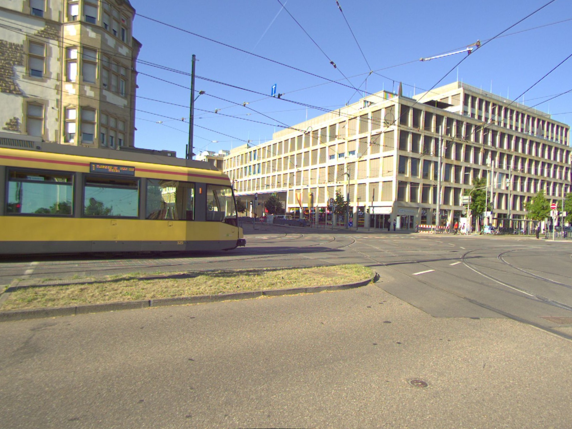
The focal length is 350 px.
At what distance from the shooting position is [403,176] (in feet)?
179

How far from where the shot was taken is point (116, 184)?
35.0ft

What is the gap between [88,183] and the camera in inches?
402

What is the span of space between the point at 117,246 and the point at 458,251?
1484 centimetres

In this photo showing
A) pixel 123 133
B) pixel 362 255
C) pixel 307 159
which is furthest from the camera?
pixel 307 159

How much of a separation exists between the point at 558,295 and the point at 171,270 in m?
8.21

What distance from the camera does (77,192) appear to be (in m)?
10.1

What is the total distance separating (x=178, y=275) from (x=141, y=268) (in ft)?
6.74

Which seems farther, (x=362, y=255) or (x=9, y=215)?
(x=362, y=255)

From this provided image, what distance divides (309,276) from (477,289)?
357 centimetres

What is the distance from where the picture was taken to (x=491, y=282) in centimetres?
869

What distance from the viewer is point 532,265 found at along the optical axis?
12.5 m

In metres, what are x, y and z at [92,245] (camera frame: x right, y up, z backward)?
(-5.74, -0.89, -10.27)

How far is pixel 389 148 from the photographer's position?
54318mm

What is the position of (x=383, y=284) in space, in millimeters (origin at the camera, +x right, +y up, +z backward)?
(2188, -1518, -8010)

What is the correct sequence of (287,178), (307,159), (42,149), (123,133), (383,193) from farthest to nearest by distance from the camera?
(287,178), (307,159), (383,193), (123,133), (42,149)

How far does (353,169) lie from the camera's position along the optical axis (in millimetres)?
60890

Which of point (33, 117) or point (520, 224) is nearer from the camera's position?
point (33, 117)

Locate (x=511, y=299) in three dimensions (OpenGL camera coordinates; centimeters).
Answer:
(425, -154, -676)

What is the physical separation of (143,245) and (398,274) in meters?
7.71

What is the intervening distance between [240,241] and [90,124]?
15336 mm

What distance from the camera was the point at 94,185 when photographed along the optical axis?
1028 cm

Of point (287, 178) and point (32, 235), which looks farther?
point (287, 178)
